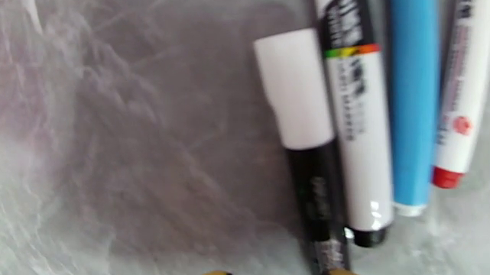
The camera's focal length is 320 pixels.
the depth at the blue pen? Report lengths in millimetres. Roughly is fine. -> 91 millimeters
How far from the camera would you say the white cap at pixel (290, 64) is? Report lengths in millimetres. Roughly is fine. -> 83 millimeters
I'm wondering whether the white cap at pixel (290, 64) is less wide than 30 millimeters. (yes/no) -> yes
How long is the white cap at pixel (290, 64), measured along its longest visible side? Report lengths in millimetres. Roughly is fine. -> 32 millimeters
